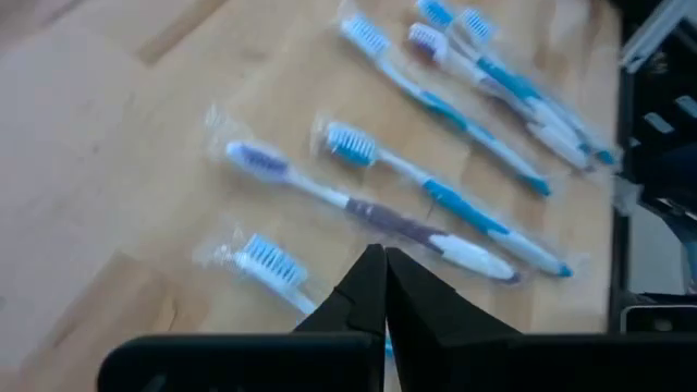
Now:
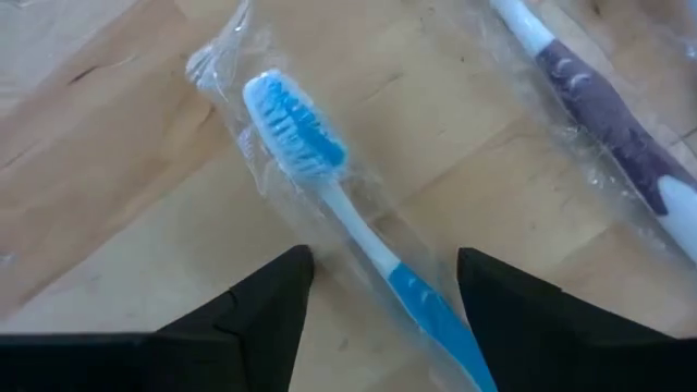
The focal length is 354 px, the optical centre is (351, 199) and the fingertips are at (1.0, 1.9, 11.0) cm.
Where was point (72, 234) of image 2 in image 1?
out of view
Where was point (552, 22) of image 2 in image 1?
[344, 191]
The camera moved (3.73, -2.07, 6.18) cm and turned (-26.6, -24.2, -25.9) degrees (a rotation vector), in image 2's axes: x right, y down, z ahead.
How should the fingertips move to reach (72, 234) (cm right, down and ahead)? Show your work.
In image 1: out of view, so can't triangulate
Depth by eye ≈ 10.9 cm
Right of the camera = (x - centre x) * depth / focal length = (72 - 351) * 10.9 / 354 = -8.6 cm
Down from the camera = (y - centre y) * depth / focal length = (234 - 199) * 10.9 / 354 = 1.1 cm
Offset = (right, down, depth) - fingertips = (-8.6, 1.1, 10.9) - (1.0, 1.9, 11.0) = (-9.6, -0.8, -0.1) cm
Between the fingers? no
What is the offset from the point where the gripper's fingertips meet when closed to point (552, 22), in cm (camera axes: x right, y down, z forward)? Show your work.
In image 1: (344, 191)
Lens distortion: small, but the point shifts too little to triangulate reliably
Depth by eye ≈ 11.1 cm
Right of the camera = (x - centre x) * depth / focal length = (552 - 351) * 11.1 / 354 = 6.3 cm
Down from the camera = (y - centre y) * depth / focal length = (22 - 199) * 11.1 / 354 = -5.5 cm
Offset = (right, down, depth) - fingertips = (6.3, -5.5, 11.1) - (1.0, 1.9, 11.0) = (5.3, -7.4, 0.1) cm
Between the fingers? no
